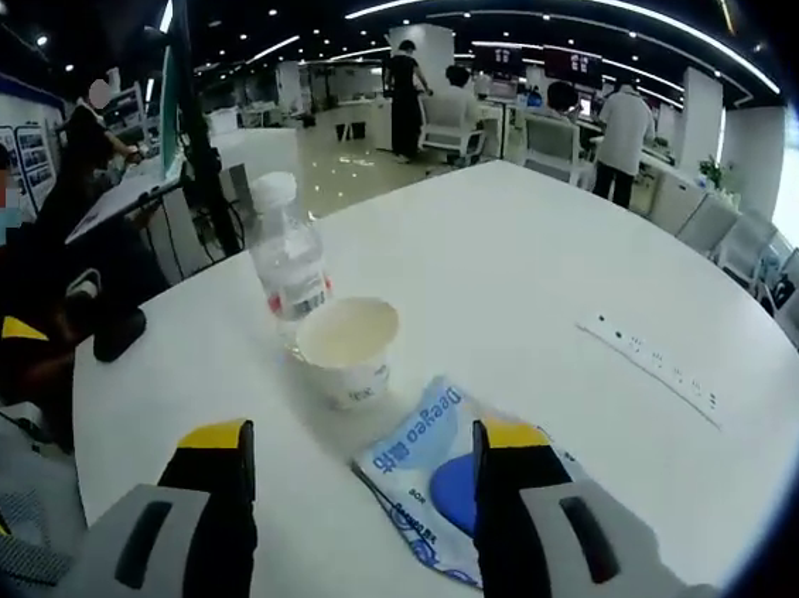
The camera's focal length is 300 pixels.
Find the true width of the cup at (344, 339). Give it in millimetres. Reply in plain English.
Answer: Probably around 68 mm.
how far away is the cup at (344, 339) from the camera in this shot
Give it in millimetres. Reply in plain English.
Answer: 206 mm from the camera.
